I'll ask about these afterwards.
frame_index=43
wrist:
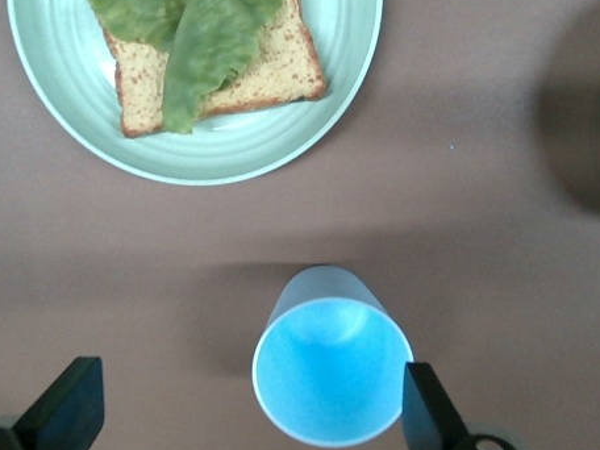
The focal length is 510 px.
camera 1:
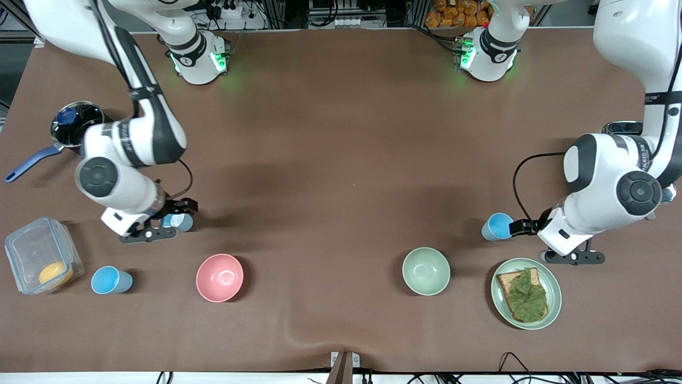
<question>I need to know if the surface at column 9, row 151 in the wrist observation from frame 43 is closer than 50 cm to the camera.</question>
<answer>Yes.</answer>
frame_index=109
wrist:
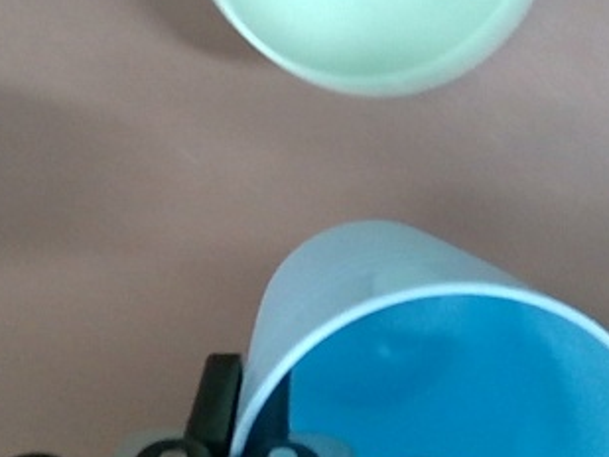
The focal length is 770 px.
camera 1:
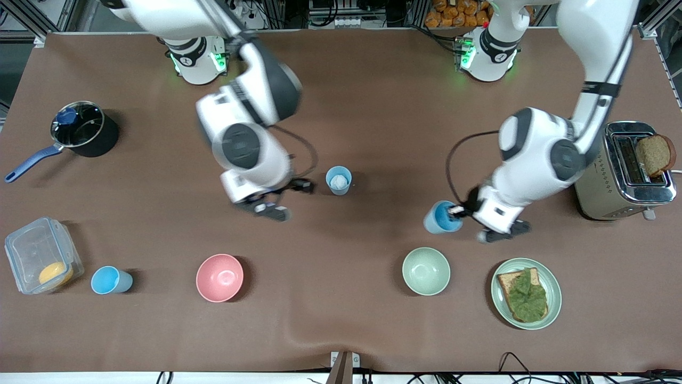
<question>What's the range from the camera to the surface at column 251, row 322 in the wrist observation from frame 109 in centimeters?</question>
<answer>35.3</answer>
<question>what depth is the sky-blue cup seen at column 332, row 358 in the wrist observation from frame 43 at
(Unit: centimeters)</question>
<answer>32.0</answer>
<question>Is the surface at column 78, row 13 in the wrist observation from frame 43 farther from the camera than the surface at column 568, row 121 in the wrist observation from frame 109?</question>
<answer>No.</answer>
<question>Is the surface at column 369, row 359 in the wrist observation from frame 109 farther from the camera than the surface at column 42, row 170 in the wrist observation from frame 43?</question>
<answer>No.</answer>
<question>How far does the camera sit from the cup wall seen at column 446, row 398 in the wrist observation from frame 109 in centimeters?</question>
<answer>20.8</answer>
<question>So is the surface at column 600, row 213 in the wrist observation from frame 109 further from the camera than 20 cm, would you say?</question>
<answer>Yes.</answer>
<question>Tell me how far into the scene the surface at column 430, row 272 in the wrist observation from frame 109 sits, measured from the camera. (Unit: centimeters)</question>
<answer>14.4</answer>
